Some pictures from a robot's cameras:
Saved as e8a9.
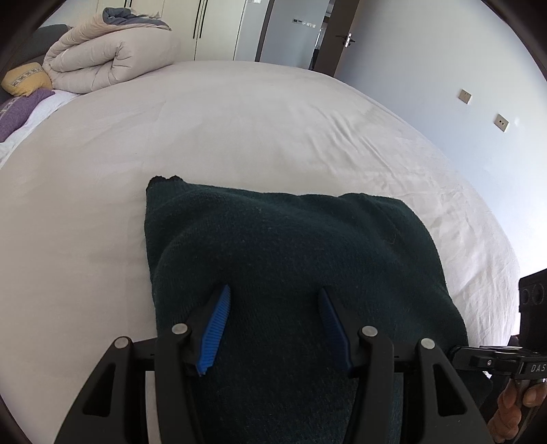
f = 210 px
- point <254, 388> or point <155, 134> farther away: point <155, 134>
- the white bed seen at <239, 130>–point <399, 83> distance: 1.827 metres
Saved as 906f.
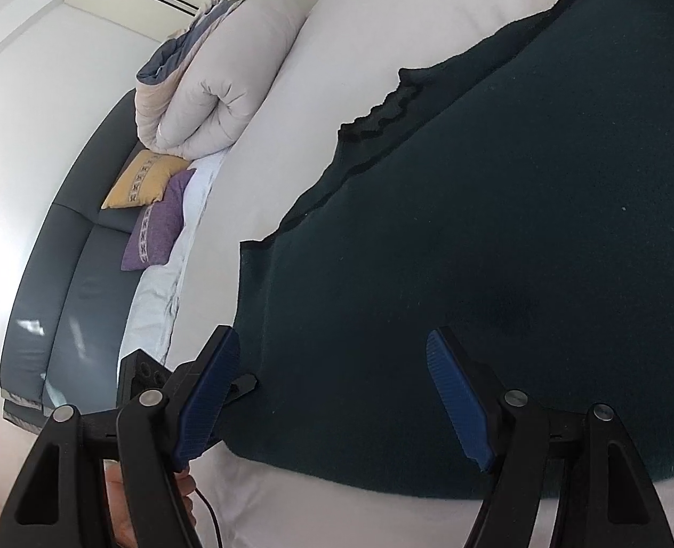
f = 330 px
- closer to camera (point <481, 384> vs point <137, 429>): point <137, 429>
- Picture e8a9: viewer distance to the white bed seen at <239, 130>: 0.289 metres
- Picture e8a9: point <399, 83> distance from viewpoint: 1.163 metres
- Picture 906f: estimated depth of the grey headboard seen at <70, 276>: 1.312 metres
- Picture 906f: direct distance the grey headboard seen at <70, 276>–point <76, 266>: 0.062 metres
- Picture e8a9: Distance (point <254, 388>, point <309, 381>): 0.027 metres
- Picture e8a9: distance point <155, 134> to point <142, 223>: 0.188 metres
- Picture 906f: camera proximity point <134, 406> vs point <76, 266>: point <134, 406>
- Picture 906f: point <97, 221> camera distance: 1.471 metres
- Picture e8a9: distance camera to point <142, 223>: 0.158 metres
